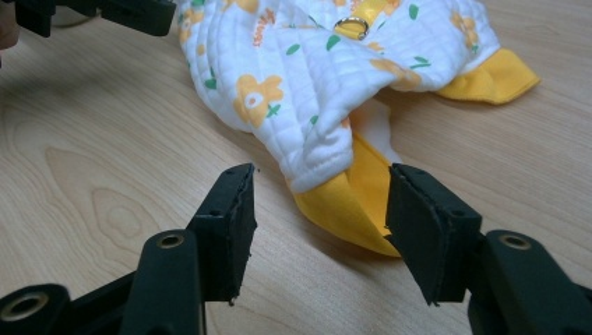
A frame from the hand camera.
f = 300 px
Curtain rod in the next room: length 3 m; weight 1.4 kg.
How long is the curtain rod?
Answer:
The curtain rod is 3 m long.
Estimate depth: the yellow cuff at (349, 203). Measure in cm.
Answer:
10.2
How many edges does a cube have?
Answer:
A cube has 12 edges.
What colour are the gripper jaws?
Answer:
Black or very dark
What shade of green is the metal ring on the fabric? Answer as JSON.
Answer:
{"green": false, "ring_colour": "gold or brass"}
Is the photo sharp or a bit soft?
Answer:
The photo looks a bit soft and grainy.
